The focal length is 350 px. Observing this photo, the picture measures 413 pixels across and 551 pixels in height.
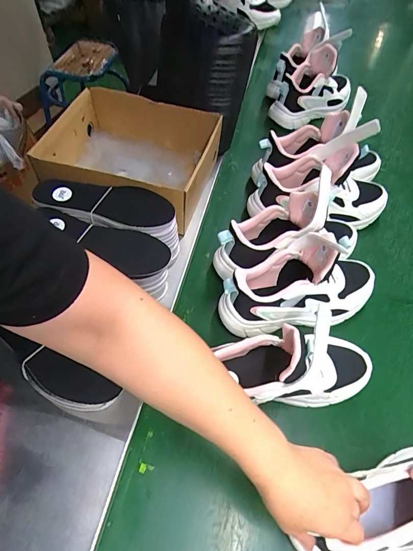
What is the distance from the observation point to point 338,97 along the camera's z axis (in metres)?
0.82

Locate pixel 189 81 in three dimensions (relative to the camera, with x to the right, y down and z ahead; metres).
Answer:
(-0.032, -0.378, 0.677)

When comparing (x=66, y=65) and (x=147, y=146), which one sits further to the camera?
(x=66, y=65)

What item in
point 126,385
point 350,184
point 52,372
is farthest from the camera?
point 350,184

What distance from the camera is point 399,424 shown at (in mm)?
468

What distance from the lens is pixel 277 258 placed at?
49.4cm

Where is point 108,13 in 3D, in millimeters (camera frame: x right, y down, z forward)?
(-295, -790, 1046)

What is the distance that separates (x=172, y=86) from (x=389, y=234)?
532 mm

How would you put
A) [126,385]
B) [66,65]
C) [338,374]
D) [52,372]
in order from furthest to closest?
[66,65] > [338,374] > [52,372] > [126,385]

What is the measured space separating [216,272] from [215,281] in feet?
0.06

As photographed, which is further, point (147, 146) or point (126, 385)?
point (147, 146)

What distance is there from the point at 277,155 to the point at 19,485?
24.36 inches

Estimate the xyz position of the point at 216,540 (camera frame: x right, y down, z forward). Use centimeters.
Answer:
(1.2, 29.6, 38.8)

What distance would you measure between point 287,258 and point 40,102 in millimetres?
1471

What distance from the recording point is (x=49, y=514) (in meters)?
0.37

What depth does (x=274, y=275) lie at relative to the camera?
52.2 cm

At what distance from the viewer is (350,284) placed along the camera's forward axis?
0.53 metres

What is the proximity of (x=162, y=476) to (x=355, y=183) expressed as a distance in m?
0.57

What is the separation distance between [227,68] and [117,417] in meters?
0.57

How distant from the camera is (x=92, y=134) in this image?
26.83 inches

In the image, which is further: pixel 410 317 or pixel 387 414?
pixel 410 317

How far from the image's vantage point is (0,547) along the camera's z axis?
354 millimetres

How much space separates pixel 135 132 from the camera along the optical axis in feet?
2.23
